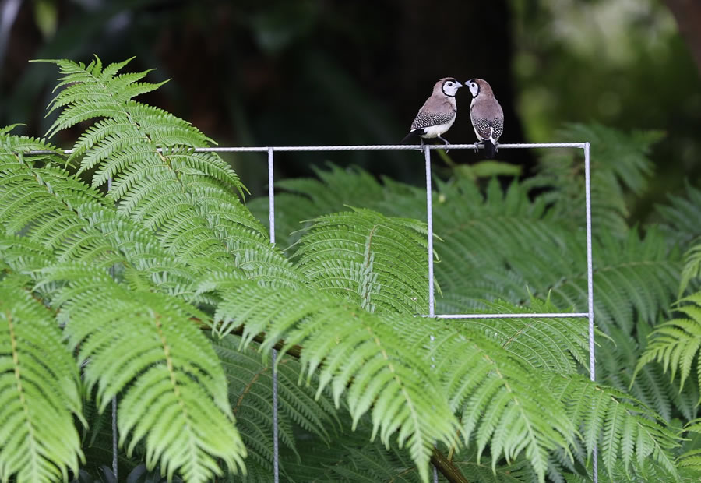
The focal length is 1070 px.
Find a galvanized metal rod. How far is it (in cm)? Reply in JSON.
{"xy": [364, 146], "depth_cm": 136.8}
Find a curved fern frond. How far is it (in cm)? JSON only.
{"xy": [499, 400], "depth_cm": 120.5}
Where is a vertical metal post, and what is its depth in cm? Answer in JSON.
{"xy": [430, 231], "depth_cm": 136.8}
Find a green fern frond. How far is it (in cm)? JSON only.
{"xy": [368, 259], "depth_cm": 143.8}
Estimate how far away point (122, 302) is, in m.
1.16
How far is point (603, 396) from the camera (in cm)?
131.4
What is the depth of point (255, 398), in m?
1.50
